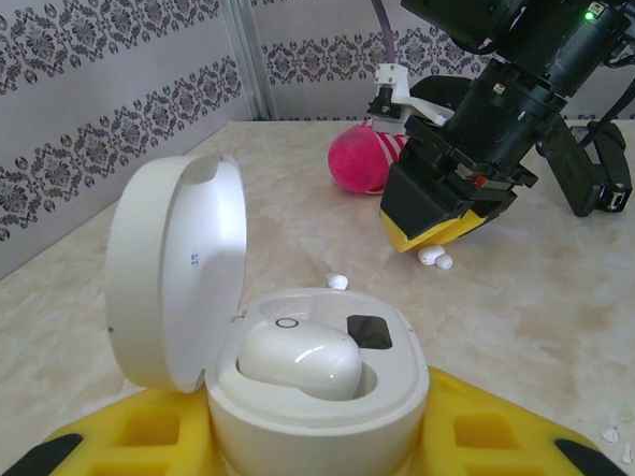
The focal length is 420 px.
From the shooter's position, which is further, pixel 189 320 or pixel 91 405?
pixel 91 405

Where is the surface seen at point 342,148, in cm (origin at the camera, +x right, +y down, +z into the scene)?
(2.6, -9.2, 43.7)

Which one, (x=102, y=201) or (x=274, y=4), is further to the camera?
(x=274, y=4)

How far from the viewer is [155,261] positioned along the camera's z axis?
0.194 ft

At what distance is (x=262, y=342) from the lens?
0.233 ft

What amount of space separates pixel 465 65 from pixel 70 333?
1.983 ft

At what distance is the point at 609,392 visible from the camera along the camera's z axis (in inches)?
9.21

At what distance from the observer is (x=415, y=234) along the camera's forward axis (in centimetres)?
30.3

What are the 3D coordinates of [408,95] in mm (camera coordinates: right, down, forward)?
(72, -113, 333)

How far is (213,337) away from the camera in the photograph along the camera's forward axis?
83mm

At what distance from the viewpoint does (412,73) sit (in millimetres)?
660

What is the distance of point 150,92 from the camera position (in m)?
0.606

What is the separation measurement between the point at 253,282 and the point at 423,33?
1.543 ft

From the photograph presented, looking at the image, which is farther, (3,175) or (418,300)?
(3,175)

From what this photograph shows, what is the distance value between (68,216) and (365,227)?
14.70 inches

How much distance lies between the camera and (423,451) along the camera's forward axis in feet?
0.199

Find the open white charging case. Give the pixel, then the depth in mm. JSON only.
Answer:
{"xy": [331, 408], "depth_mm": 61}

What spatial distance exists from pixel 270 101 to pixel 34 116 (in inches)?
16.57
